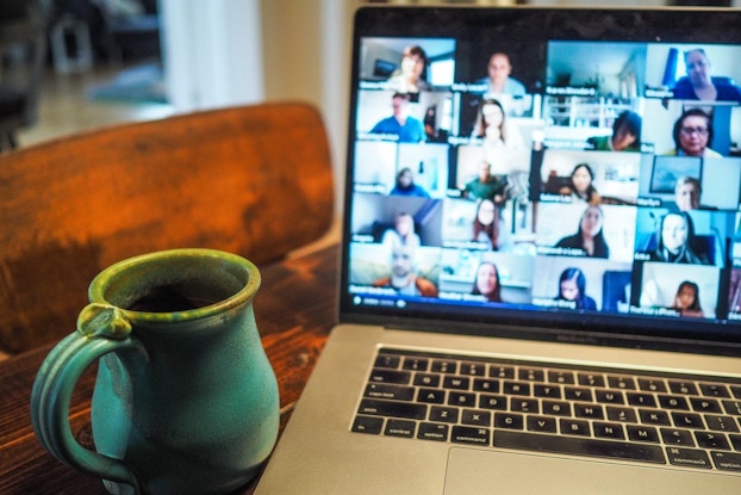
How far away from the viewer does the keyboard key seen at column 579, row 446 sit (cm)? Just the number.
61.9
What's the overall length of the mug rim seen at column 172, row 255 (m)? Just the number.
0.089
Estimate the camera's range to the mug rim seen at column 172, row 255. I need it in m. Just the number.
0.616
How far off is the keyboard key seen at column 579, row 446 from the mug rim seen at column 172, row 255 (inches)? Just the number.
9.8
